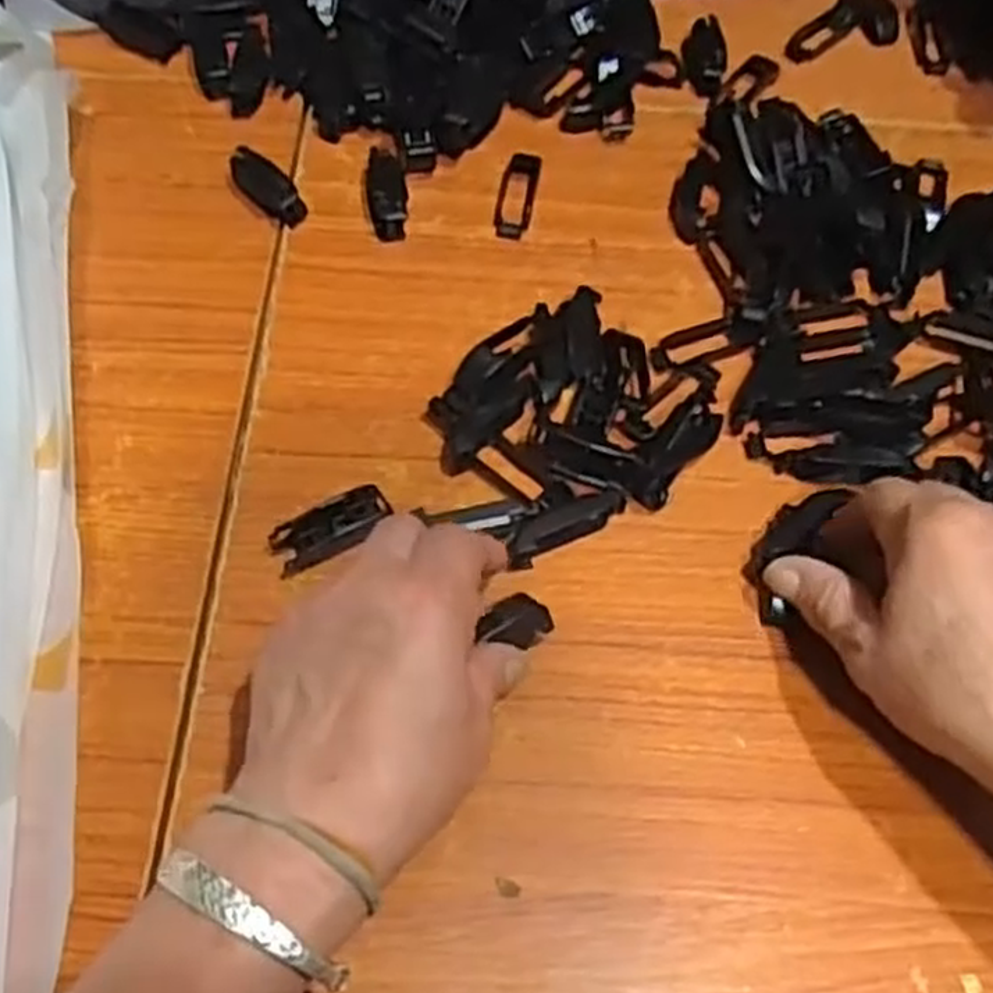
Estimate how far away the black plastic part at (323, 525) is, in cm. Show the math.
Opposite edges: (272, 553), (385, 497)
Actual size ≈ 5.1 cm
Apparent size = √((385 - 272)² + (553 - 497)²) = 126 px
Focal length ≈ 1040 px
Distance from the camera = focal length · actual size / apparent size = 1040 · 5.1 / 126 = 42.1 cm
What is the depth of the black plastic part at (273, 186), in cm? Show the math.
Opposite edges: (231, 155), (304, 221)
Actual size ≈ 4.9 cm
Apparent size = √((304 - 231)² + (221 - 155)²) = 98 px
Distance from the camera = focal length · actual size / apparent size = 1040 · 4.9 / 98 = 52.0 cm
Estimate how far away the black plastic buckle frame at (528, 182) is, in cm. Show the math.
Opposite edges: (525, 152), (507, 240)
Actual size ≈ 4.5 cm
Apparent size = √((525 - 507)² + (240 - 152)²) = 90 px
Distance from the camera = focal length · actual size / apparent size = 1040 · 4.5 / 90 = 52.0 cm
